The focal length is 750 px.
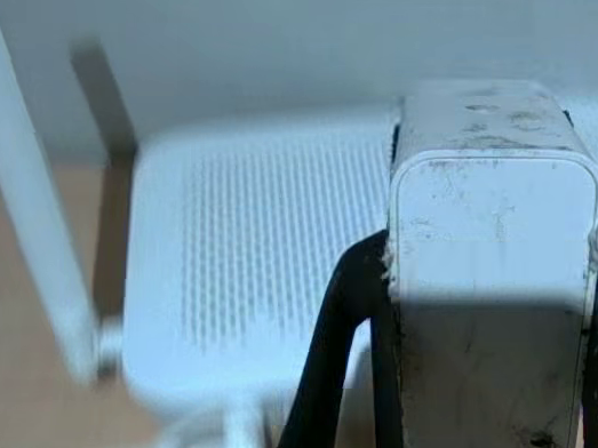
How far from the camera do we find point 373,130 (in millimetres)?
351

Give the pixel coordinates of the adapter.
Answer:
(488, 278)

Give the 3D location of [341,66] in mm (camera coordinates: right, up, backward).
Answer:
(21, 73, -358)

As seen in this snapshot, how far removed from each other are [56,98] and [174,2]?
82 mm

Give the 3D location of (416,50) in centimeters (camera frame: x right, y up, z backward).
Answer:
(5.6, 8.0, -34.8)

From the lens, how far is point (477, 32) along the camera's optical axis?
339mm

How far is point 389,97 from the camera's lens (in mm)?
367

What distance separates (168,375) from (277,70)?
0.511 ft

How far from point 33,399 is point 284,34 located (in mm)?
190

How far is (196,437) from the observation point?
0.937ft

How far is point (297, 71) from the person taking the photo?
0.362m

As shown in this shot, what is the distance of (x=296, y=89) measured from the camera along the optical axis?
36.9 cm

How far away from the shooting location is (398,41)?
34.6cm

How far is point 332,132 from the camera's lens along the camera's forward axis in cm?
35.4
